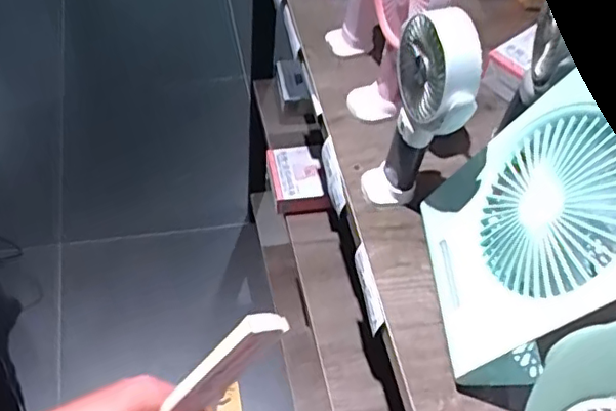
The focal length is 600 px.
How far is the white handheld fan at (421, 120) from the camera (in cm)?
59.3
